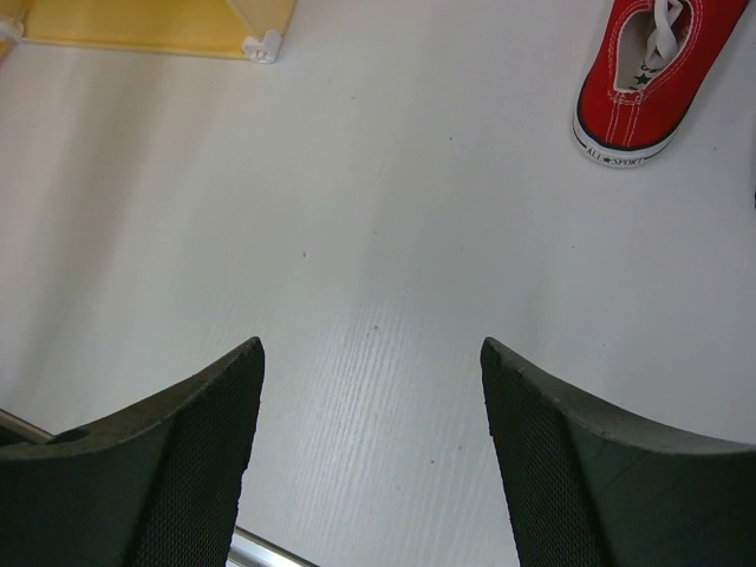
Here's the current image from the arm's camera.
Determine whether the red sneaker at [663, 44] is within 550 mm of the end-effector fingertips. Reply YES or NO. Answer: YES
